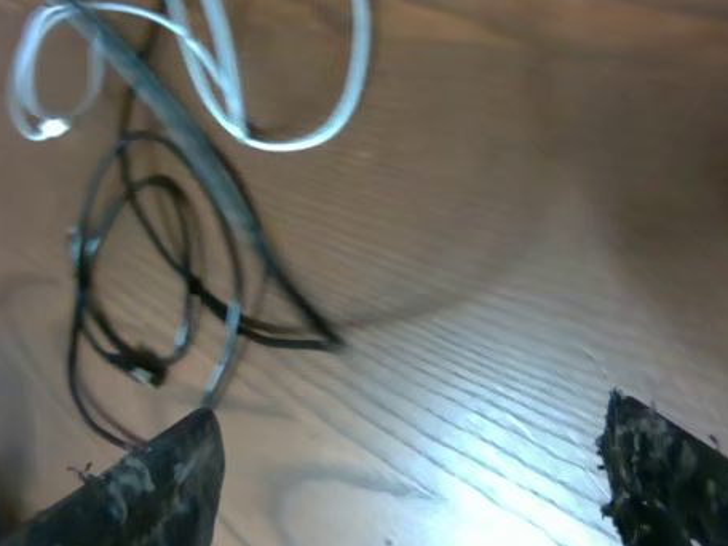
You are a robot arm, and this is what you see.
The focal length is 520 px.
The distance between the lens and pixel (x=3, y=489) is 405 mm.
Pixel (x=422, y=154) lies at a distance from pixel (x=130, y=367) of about 224 mm.
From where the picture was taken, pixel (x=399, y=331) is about 216 mm away.
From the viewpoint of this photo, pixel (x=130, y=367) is 321 mm away.
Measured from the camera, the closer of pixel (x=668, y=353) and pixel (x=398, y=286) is pixel (x=668, y=353).
